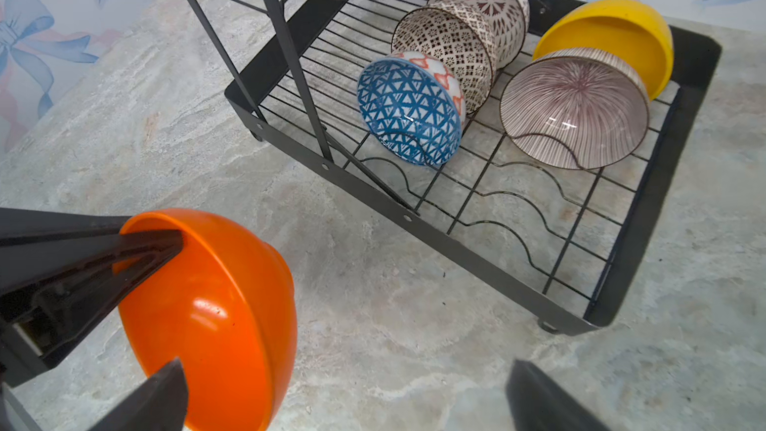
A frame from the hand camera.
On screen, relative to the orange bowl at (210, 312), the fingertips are lower.
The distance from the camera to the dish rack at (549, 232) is 321 millimetres.
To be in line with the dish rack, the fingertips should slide 199 millimetres to the right.
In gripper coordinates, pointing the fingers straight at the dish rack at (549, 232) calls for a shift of 199 millimetres to the right and 91 millimetres down.
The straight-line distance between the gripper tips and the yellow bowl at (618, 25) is 348 millimetres.
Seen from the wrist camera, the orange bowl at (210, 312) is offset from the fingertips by 80 millimetres to the left.
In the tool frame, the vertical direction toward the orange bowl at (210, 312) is down.
